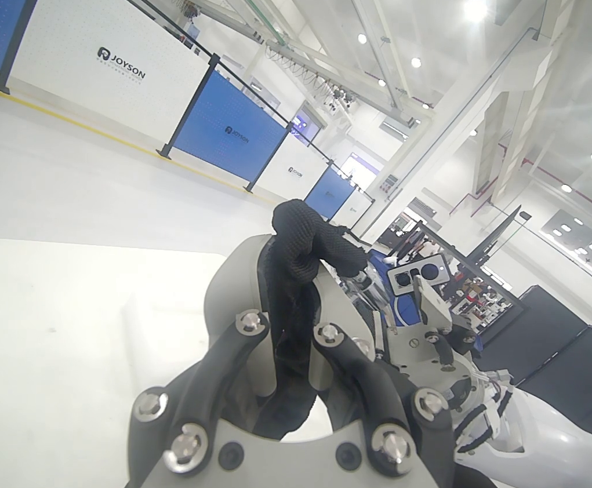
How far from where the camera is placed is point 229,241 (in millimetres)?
2607

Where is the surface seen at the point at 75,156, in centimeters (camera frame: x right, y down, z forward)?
(-167.7, -67.3, 208.0)

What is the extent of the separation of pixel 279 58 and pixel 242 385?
6.607 m

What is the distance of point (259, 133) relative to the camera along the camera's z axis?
391.7 centimetres

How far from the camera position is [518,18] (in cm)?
293.9

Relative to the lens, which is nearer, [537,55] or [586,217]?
[537,55]

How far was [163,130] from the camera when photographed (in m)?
3.187

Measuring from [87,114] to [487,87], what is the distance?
14.880 ft

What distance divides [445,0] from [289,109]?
124.10 inches

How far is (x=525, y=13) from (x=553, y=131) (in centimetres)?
229.1

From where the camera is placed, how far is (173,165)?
10.903ft

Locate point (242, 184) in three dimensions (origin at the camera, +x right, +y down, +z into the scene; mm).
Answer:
(-815, -905, 4323)

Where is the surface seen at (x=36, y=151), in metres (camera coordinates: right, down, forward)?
(-1.740, -0.627, 1.799)

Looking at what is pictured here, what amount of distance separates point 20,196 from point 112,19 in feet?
6.205

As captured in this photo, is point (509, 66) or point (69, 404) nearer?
point (69, 404)

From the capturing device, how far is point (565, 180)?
4943 millimetres

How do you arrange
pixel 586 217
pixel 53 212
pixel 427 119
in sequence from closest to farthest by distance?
pixel 53 212 < pixel 427 119 < pixel 586 217

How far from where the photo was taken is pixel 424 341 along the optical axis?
22.6cm

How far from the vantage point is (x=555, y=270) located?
16.377ft

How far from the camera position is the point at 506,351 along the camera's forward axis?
5.107 ft

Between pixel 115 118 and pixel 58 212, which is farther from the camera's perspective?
pixel 115 118

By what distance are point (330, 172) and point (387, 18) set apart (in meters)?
2.434

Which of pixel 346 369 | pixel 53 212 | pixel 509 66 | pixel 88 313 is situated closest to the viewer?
pixel 346 369
